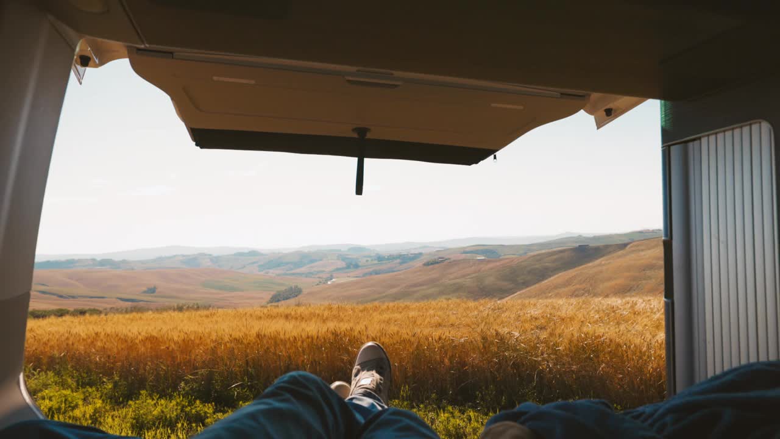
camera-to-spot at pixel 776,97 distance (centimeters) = 99.3
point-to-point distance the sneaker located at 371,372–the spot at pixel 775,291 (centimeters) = 106.8
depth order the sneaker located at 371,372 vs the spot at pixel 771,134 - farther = sneaker located at 371,372
